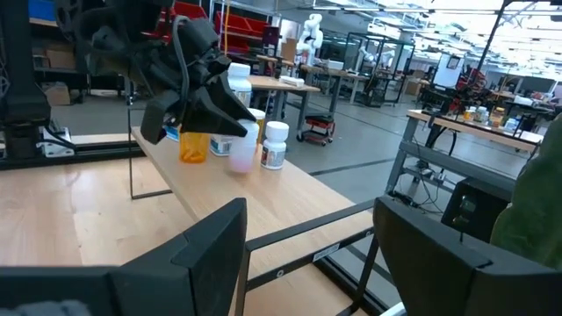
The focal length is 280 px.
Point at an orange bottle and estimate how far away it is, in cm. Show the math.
Pixel: (194, 144)
Edges: (179, 145), (208, 145)
Span in pixels = 208 - 179 = 29 px
True span ~ 4.0 cm
Distance from the camera = focal length * true span / span in pixels = 280 * 4.0 / 29 = 38.6 cm
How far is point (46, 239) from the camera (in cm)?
41.4
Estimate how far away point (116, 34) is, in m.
0.331
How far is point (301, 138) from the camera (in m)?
3.687
